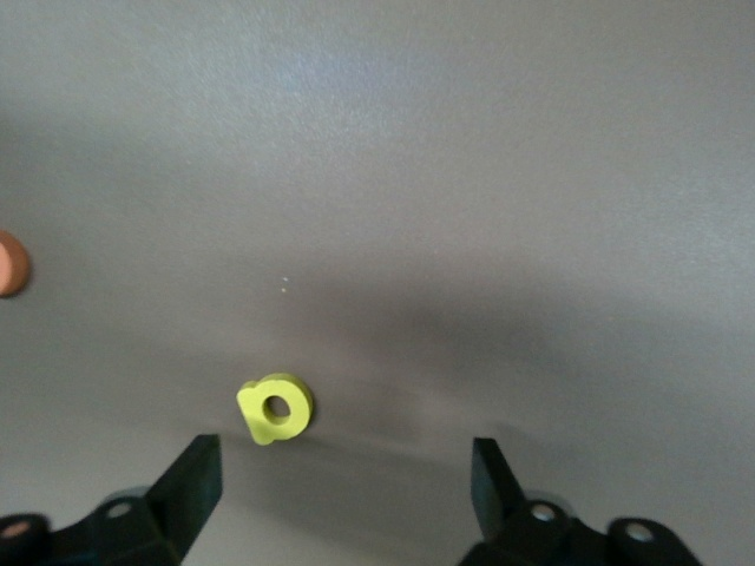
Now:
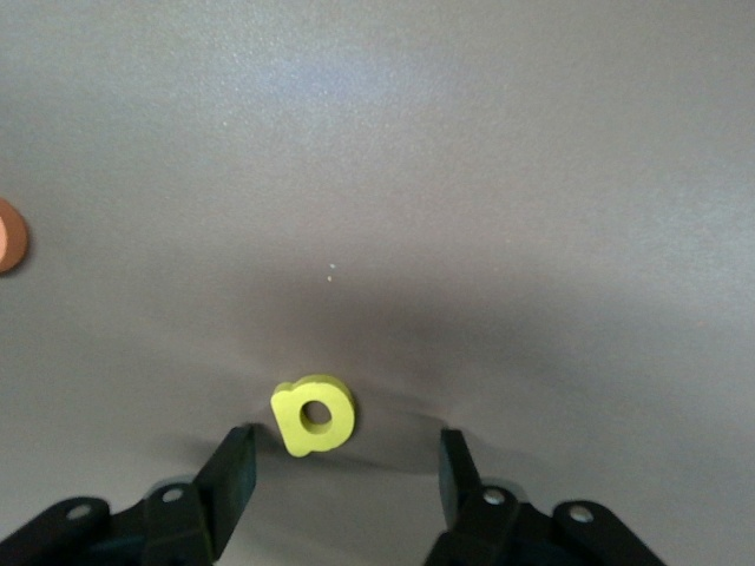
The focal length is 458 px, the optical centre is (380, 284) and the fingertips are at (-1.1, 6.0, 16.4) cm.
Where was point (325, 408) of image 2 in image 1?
[284, 402]
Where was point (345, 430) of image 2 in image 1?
[302, 422]
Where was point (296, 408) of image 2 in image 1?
[259, 403]
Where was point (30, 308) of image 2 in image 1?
[30, 324]
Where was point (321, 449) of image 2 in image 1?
[282, 438]
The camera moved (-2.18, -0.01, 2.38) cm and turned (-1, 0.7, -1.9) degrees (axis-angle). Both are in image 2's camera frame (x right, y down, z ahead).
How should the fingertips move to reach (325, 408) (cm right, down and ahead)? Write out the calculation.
In image 1: (284, 402)
Lens distortion: small
With the camera's turn undone = (284, 402) rotated by (1, -0.7, 1.9) degrees = (275, 390)
Disparity in x = 275 − 325 = -50 px
Pixels from centre = 275 − 380 = -105 px
Depth = (focal length × move right − pixels from centre × move ahead) ÷ disparity = (458 × (-2.18) − (-105) × 2.38) ÷ (-50) = (-998.44 − (-249.9)) ÷ (-50) = -748.54 ÷ (-50) = 15.0 cm
Right of the camera = (x − centre x) × depth ÷ focal length = (325 − 380) × 15.0 ÷ 458 = -1.8 cm
Down from the camera = (y − centre y) × depth ÷ focal length = (408 − 284) × 15.0 ÷ 458 = 4.1 cm
Offset = (right, down, depth) − fingertips = (-1.8, 4.1, 15.0) − (-1.1, 6.0, 16.4) = (-0.7, -1.9, -1.4) cm
Between the fingers? no
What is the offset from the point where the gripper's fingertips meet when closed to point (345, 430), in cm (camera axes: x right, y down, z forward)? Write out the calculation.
In image 1: (302, 422)
Lens distortion: small
With the camera's turn undone = (302, 422) rotated by (1, -0.7, 1.9) degrees = (292, 411)
Disparity in x = 292 − 345 = -53 px
Pixels from centre = 292 − 380 = -88 px
Depth = (focal length × move right − pixels from centre × move ahead) ÷ disparity = (458 × (-2.18) − (-88) × 2.38) ÷ (-53) = (-998.44 − (-209.44)) ÷ (-53) = -789 ÷ (-53) = 14.9 cm
Right of the camera = (x − centre x) × depth ÷ focal length = (345 − 380) × 14.9 ÷ 458 = -1.1 cm
Down from the camera = (y − centre y) × depth ÷ focal length = (430 − 284) × 14.9 ÷ 458 = 4.7 cm
Offset = (right, down, depth) − fingertips = (-1.1, 4.7, 14.9) − (-1.1, 6.0, 16.4) = (0.0, -1.3, -1.5) cm
Between the fingers? maybe
